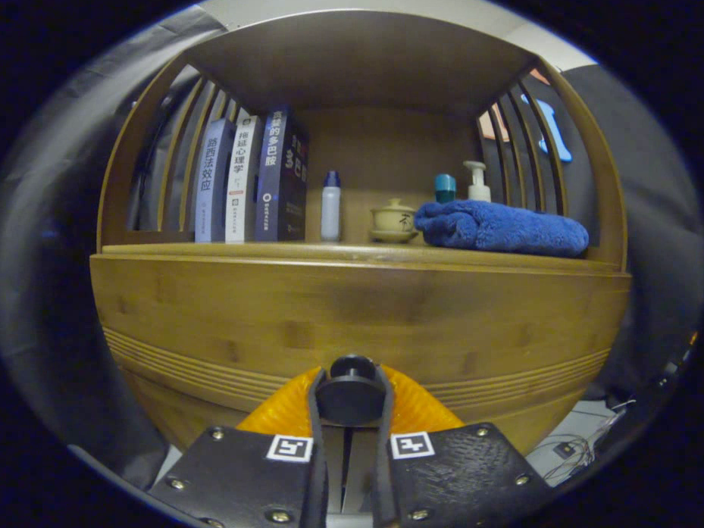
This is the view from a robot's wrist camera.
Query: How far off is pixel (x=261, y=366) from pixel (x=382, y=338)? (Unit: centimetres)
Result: 8.3
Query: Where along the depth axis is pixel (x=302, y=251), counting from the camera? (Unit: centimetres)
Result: 14.6
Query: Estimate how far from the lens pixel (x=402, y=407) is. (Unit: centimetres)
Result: 9.0
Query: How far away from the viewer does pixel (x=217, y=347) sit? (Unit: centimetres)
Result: 14.4
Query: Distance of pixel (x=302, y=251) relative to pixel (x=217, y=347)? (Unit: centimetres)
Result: 9.8
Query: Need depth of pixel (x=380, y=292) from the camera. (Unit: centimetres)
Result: 13.6
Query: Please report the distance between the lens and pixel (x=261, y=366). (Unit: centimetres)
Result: 14.4
